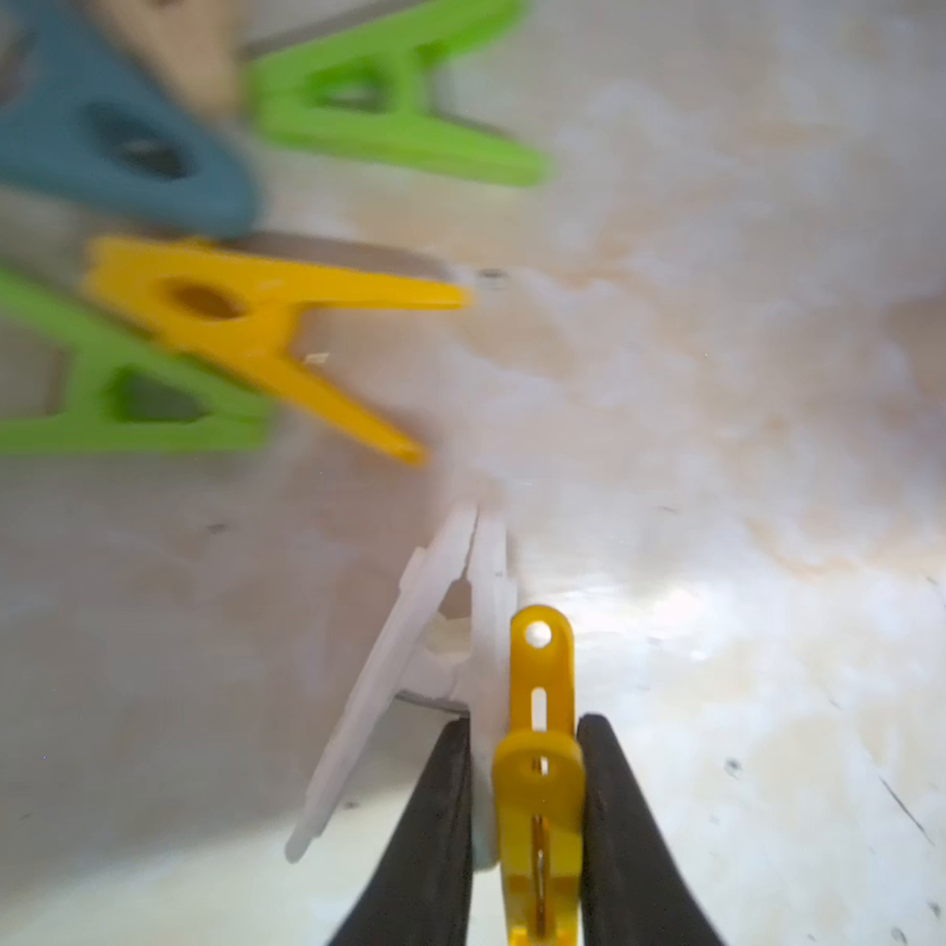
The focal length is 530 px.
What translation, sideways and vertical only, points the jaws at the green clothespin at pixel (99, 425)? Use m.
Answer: Move 0.063 metres left and 0.056 metres up to align with the green clothespin at pixel (99, 425).
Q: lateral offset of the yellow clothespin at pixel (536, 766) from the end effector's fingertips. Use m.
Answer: Close to 0.003 metres right.
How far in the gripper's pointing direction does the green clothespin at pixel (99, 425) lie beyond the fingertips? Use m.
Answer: That'd be 0.012 metres.
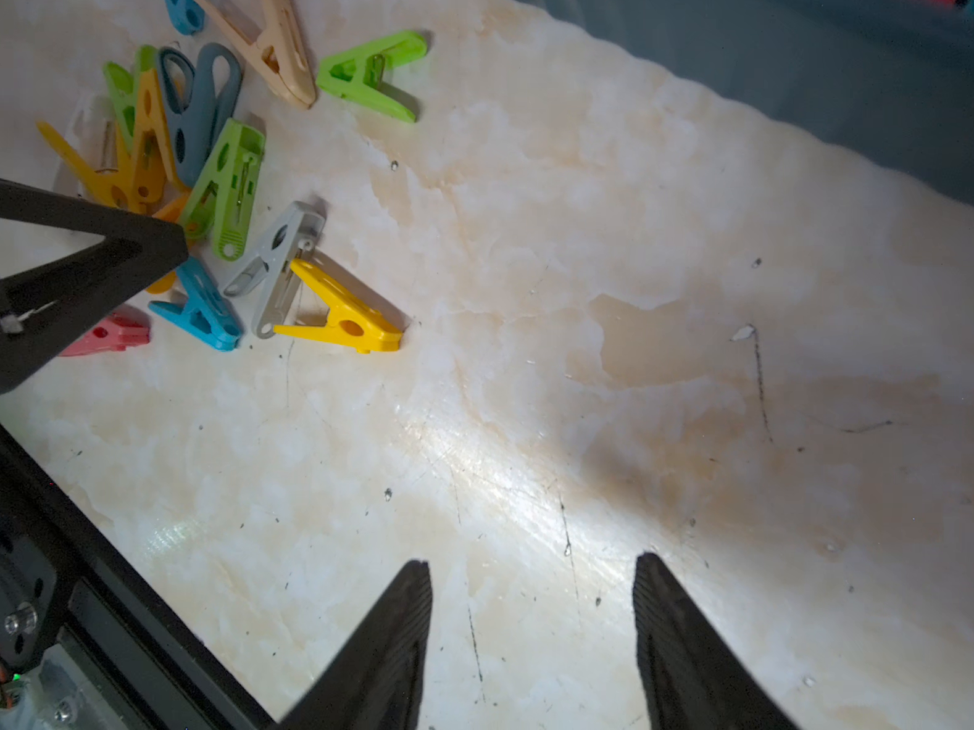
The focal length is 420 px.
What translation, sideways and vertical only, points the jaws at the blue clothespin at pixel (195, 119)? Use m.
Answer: Move 0.152 metres left and 0.091 metres up to align with the blue clothespin at pixel (195, 119).
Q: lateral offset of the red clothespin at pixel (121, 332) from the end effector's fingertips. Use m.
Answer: Close to 0.203 metres left.
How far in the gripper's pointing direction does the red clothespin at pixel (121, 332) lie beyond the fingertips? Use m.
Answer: That'd be 0.120 metres.
